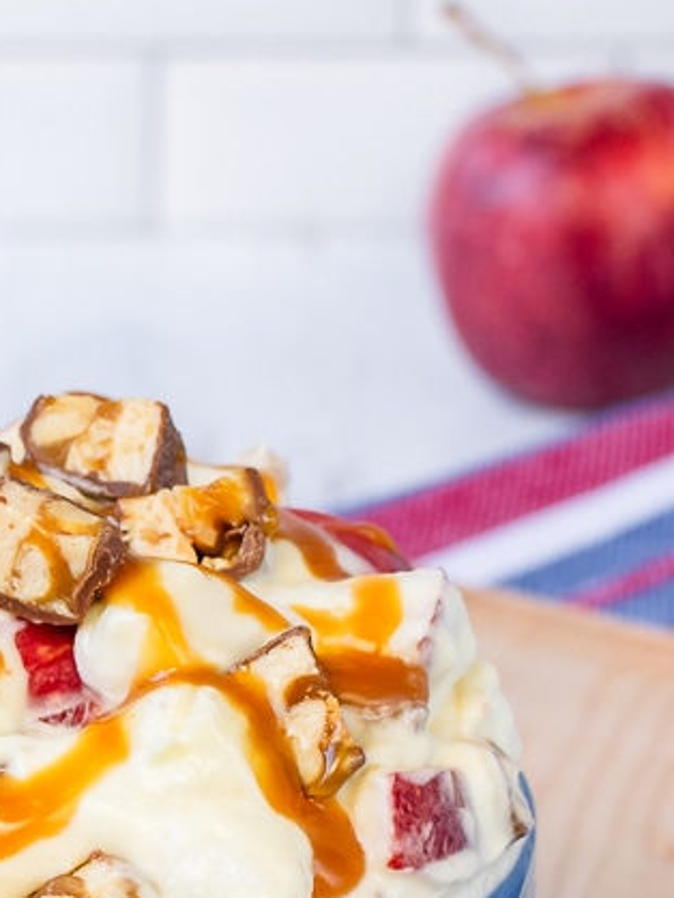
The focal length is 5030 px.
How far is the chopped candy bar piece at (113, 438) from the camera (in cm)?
105.3
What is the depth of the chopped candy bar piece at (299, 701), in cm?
92.2
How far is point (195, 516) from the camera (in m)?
1.00
